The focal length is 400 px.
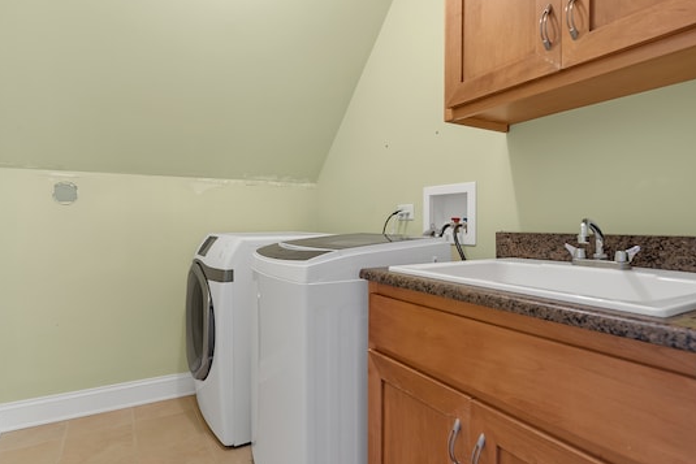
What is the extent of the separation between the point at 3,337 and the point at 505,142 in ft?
8.53

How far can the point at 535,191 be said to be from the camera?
1.45 m

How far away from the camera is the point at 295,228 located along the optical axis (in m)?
2.85

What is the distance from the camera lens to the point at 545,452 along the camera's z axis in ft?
2.38

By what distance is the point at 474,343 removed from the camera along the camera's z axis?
86 cm

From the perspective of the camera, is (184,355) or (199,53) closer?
(199,53)

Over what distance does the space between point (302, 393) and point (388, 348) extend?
0.29m

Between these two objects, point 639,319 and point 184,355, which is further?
point 184,355

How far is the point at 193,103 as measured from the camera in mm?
2153

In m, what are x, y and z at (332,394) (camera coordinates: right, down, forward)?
(-0.05, 0.49, 1.20)

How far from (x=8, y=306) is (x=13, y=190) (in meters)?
0.61

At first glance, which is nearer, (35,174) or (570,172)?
(570,172)

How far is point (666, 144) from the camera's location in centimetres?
113

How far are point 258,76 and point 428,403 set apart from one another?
6.20ft

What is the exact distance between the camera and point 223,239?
1.99m

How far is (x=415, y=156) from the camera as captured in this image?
1.96 meters

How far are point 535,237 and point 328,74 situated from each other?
5.00 ft

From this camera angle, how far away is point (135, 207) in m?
2.31

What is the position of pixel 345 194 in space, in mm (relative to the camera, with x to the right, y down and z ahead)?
(-20, -242, 2559)

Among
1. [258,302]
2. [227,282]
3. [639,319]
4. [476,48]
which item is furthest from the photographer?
[227,282]

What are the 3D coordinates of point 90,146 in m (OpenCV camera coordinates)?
(-1.40, -0.47, 2.09)

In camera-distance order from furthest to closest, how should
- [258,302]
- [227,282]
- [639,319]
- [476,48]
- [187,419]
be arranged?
[187,419] > [227,282] > [258,302] > [476,48] > [639,319]

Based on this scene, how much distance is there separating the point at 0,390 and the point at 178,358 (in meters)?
0.88
